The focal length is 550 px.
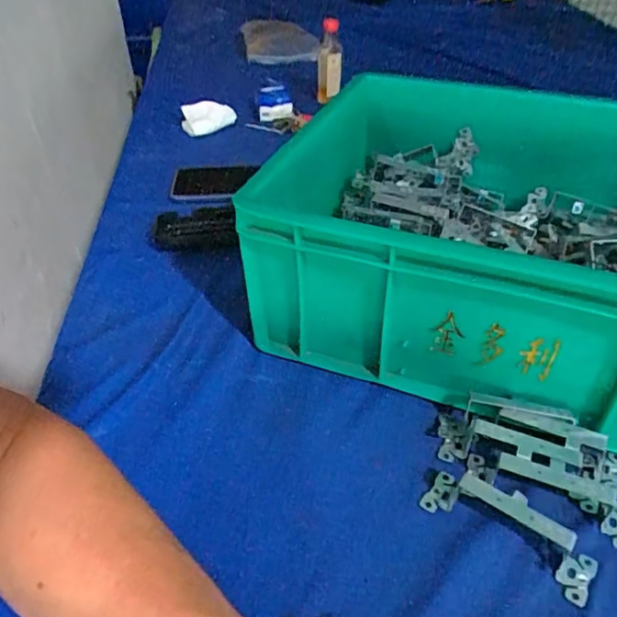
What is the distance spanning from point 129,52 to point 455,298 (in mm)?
1378

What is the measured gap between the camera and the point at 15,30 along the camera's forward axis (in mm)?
1087

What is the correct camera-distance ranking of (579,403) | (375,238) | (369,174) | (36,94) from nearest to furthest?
(375,238)
(579,403)
(369,174)
(36,94)

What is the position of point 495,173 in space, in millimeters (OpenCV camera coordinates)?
(201, -146, 596)

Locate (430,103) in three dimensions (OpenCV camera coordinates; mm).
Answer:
(125, -210, 567)

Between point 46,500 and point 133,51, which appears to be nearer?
point 46,500

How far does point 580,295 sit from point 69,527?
12.39 inches

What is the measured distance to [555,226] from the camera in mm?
542

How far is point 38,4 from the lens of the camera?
3.663ft

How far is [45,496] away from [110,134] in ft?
3.582

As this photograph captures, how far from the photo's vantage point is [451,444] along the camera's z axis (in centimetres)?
40.1

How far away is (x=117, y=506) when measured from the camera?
0.308m

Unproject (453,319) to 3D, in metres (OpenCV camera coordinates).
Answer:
(0.099, 0.008, 0.380)

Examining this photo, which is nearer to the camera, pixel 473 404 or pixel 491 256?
pixel 491 256

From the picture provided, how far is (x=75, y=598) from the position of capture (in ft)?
0.917

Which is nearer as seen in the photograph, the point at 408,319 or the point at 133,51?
the point at 408,319

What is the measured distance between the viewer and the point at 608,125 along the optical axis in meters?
0.517

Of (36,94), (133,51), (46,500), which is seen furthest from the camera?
(133,51)

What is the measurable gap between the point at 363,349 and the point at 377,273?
0.084m

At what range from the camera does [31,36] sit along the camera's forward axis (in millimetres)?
1115

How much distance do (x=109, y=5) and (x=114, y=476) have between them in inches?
50.60

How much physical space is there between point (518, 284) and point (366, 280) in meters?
0.099

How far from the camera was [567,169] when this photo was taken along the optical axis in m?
0.567
